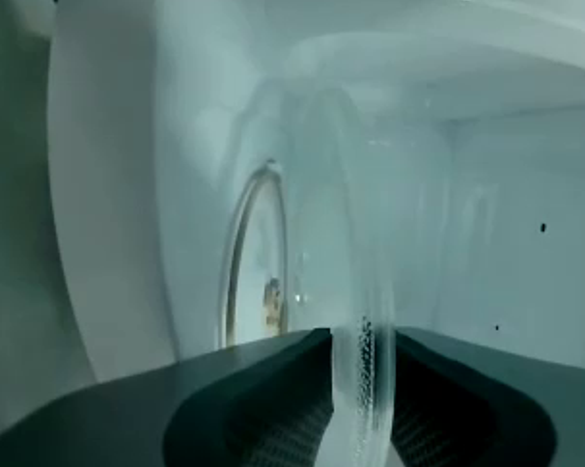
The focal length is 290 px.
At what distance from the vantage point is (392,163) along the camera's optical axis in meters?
0.284

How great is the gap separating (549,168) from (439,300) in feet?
0.704

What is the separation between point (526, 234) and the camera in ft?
0.584

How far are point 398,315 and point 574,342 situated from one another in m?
0.220

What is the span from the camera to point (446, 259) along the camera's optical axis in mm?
298

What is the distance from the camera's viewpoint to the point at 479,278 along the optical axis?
0.246 m

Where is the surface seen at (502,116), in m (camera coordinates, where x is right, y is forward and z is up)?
(0.160, 0.175, 0.086)

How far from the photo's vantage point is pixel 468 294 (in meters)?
0.266

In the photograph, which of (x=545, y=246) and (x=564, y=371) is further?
(x=545, y=246)

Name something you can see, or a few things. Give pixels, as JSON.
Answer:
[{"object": "round clear glass turntable plate", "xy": [344, 197]}]

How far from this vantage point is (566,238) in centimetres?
13.5

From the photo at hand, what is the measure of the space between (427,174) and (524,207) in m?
0.118

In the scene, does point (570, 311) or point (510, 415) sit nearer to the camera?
point (510, 415)

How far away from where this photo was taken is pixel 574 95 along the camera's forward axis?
0.093 meters

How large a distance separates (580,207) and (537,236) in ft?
0.165

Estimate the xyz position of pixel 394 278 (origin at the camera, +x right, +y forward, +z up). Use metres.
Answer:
(0.117, 0.327, -0.055)

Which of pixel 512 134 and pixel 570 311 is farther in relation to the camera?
pixel 512 134

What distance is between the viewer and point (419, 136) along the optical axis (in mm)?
267
